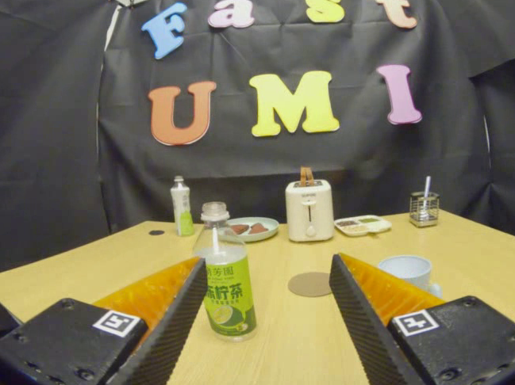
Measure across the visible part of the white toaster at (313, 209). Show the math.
Real span ≈ 12.0 cm
Opposite edges: (286, 212), (332, 208)
Span in the image = √((332 - 286)² + (212 - 208)²) = 46 px
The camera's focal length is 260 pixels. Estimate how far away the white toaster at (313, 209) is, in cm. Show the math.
Depth = focal length · real span / span in the image = 260 · 12.0 / 46 = 67.8 cm
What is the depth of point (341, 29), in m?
0.98
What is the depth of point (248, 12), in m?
1.02
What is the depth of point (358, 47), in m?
0.97
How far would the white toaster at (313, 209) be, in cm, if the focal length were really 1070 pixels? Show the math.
Depth = focal length · real span / span in the image = 1070 · 12.0 / 46 = 279.1 cm
